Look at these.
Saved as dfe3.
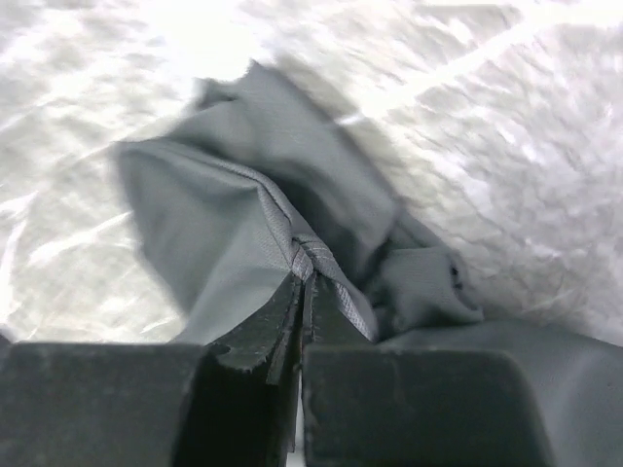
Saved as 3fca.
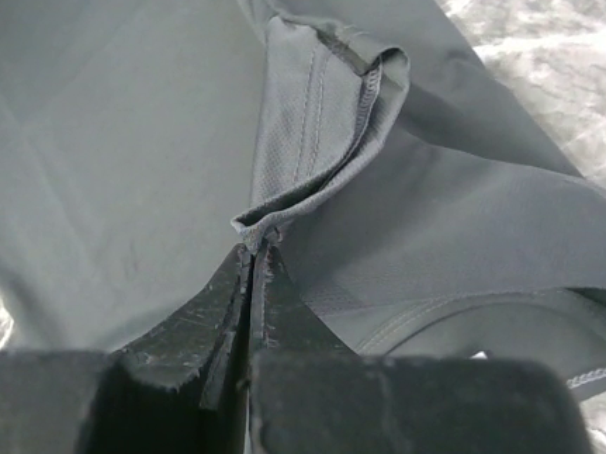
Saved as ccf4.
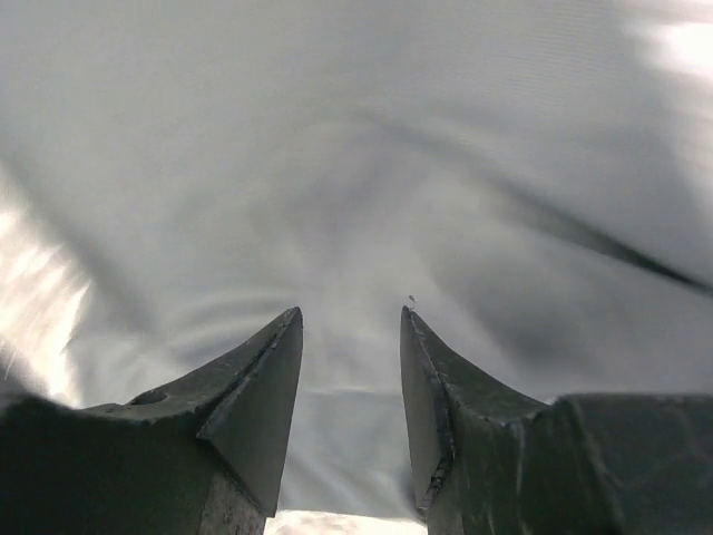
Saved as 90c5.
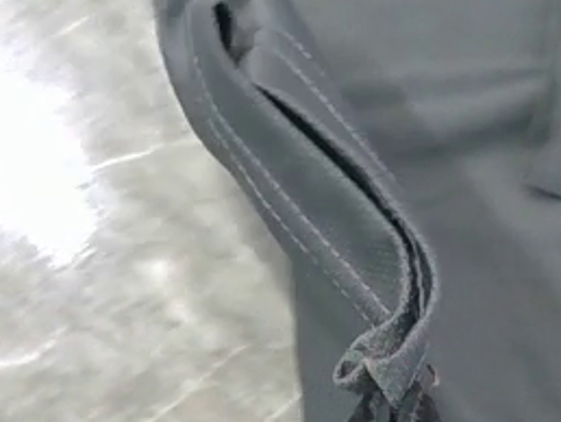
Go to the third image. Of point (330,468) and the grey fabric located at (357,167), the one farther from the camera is point (330,468).
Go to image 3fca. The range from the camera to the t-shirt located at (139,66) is 34.4 cm.
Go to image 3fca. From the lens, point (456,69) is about 26.9 cm away.
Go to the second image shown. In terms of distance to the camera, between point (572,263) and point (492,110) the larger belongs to point (492,110).
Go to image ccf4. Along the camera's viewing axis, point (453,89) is 17.4 cm out.
